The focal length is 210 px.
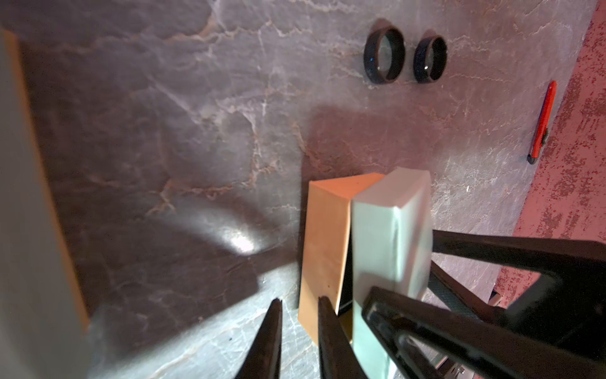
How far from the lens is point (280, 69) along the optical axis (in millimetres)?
82

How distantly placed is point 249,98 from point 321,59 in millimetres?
36

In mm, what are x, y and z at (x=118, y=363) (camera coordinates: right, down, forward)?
(-66, 60, 77)

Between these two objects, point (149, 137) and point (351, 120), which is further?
point (351, 120)

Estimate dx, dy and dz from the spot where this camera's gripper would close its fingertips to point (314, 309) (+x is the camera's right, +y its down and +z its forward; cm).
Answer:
(0.7, 0.6, 1.1)

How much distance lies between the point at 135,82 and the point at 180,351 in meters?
0.10

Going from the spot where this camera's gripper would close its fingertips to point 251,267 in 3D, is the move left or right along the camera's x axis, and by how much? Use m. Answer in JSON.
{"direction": "left", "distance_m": 0.023}

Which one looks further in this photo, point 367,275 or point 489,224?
point 489,224

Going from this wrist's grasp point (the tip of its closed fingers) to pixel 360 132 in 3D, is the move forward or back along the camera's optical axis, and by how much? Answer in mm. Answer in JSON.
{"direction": "forward", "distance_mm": 19}

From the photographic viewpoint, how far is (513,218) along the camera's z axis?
36.4 cm

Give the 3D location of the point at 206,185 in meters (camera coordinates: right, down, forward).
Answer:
(-0.035, -0.001, 0.078)

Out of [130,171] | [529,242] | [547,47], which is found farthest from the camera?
[547,47]

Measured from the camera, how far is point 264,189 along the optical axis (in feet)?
0.30

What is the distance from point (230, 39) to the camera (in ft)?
0.23

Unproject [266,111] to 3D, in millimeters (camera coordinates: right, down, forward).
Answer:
(-13, -28, 83)

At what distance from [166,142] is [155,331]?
0.07 metres

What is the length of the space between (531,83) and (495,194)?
0.409ft

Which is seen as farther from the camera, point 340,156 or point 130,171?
point 340,156

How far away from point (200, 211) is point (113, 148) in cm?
3.1

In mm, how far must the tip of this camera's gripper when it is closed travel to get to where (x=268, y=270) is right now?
22

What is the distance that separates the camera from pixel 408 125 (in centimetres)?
13.7

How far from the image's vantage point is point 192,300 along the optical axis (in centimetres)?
8.6

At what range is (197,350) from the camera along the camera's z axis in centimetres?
9.3

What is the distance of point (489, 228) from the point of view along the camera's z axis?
29.8 cm

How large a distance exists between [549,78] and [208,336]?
0.45 m

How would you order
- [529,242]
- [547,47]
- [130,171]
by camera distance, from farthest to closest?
[547,47], [529,242], [130,171]

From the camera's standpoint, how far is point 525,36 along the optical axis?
7.84 inches
